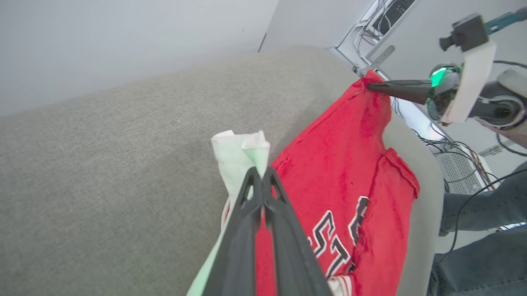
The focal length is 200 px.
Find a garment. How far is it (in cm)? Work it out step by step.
Location: (350, 183)
Edges: (322, 114), (400, 274)
Size in the image = √((400 − 322)² + (274 − 114)²) = 178 px
Physical size ≈ 25.3 cm
Distance from the camera = focal length × physical size ÷ size in the image = 200 × 25.3 ÷ 178 = 28.4 cm
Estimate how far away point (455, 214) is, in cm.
69.4
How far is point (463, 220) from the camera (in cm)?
67.8
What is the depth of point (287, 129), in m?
0.310
